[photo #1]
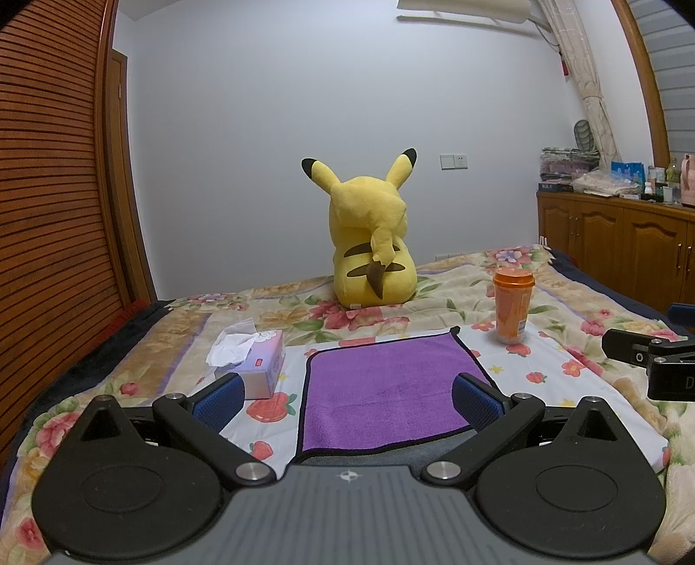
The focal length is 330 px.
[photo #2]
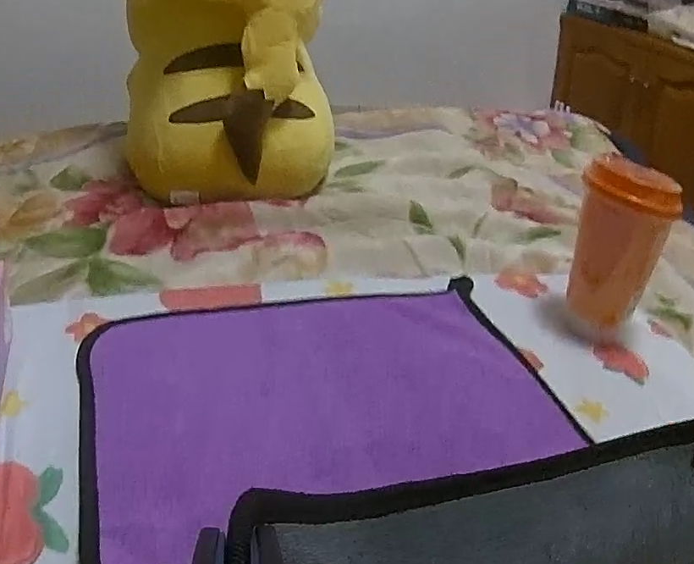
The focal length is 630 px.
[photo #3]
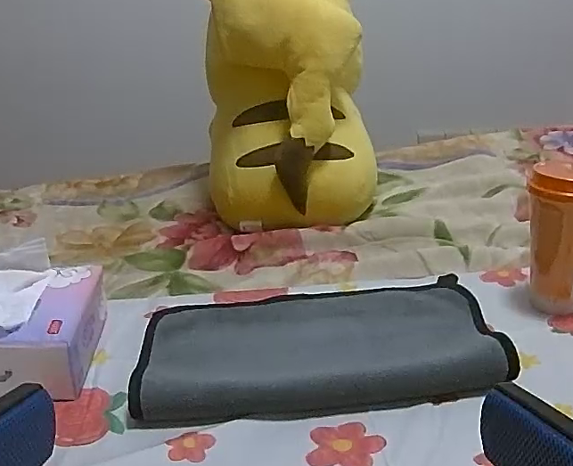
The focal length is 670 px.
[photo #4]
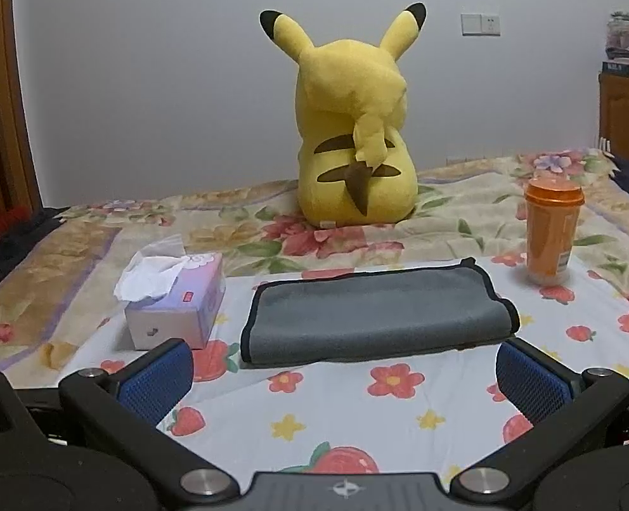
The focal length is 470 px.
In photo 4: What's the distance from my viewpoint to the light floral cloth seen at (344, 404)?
Around 42.8 centimeters
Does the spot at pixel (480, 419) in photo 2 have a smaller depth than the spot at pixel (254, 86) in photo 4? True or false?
True
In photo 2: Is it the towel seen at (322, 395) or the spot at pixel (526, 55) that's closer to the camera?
The towel seen at (322, 395)
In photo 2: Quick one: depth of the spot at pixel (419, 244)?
Around 64.0 centimeters
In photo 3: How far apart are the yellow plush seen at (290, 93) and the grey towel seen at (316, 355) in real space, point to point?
Around 41.9 centimeters
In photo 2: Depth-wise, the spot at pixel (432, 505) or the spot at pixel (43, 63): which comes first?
The spot at pixel (432, 505)
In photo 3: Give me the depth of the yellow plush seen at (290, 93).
Around 84.6 centimeters
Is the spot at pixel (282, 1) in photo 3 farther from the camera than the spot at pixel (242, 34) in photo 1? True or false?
False
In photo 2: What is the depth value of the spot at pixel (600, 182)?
Around 44.5 centimeters
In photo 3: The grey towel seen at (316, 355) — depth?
Around 53.6 centimeters
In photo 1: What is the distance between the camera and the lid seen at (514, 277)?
Around 52.8 centimeters
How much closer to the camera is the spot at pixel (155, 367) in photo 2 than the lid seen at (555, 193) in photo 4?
16.0 centimeters
